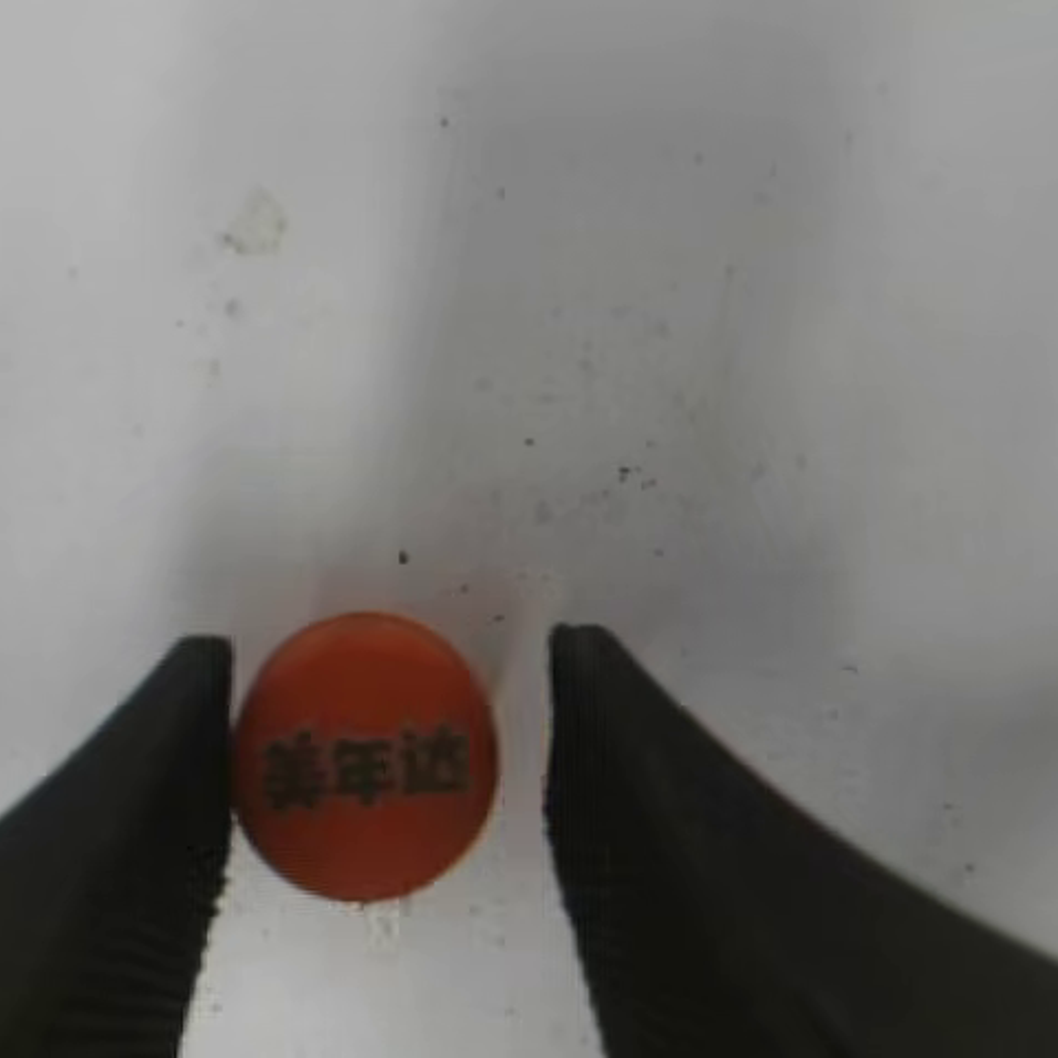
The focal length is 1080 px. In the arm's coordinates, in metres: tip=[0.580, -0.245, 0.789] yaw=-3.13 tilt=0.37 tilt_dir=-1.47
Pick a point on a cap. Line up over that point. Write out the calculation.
Cap: at (366, 757)
Where the gripper would land: (393, 715)
Offset right in the picture ≈ -0.002 m
Offset up in the picture ≈ -0.001 m
Picture right, in the arm's axes = (cos(yaw), sin(yaw)) = (cos(-3.13), sin(-3.13)) = (-1.000, -0.012)
Picture up, in the arm's axes = (-sin(yaw), cos(yaw)) = (0.012, -1.000)
Move = offset right × picture right + offset up × picture up = -0.002 × (-1.000, -0.012) + (-0.001) × (0.012, -1.000) = (0.002, 0.001) m
New position = tip + move = (0.580, -0.245) + (0.002, 0.001) = (0.582, -0.244) m
Distance to move = √(0.002² + 0.001²) = 0.002 m
Lined up before moving (within 0.02 m)? 0.002 < 0.02, so yes
